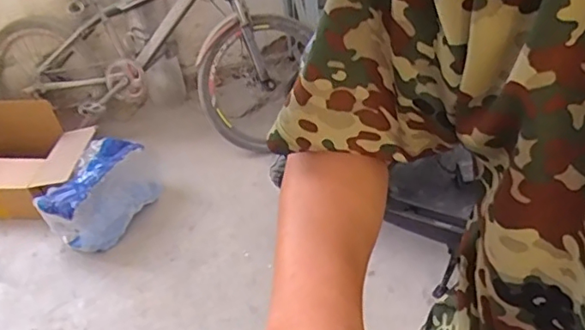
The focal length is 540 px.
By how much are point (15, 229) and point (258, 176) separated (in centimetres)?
87.8

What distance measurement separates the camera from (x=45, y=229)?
188.1cm

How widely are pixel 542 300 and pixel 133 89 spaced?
1.951m

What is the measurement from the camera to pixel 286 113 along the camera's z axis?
1.295 ft

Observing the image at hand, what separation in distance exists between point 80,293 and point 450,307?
1367 millimetres

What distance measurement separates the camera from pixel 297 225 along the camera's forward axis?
0.368m

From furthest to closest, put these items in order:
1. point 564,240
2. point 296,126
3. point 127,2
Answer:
point 127,2 → point 296,126 → point 564,240

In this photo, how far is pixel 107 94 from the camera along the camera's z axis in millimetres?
2106

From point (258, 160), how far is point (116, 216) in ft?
1.824

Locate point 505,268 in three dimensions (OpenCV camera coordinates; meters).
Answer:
(0.132, 0.064, 0.335)

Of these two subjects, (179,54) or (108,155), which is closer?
(108,155)

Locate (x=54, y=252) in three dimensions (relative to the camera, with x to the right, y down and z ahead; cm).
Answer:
(-78.4, 28.7, 177.8)

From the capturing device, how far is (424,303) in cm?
156.4

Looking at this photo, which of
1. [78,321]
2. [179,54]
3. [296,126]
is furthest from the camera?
[179,54]

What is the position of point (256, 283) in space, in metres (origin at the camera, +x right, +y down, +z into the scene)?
(-0.106, 0.352, 1.612)

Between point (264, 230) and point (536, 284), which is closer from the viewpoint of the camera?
point (536, 284)

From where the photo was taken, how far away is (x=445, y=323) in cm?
54.2

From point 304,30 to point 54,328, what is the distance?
1.300 metres

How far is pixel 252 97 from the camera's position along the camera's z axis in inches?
88.15

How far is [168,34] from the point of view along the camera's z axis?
6.934 ft

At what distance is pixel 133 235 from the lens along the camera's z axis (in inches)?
70.02

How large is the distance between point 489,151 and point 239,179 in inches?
66.78

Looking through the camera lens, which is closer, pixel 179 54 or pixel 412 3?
pixel 412 3
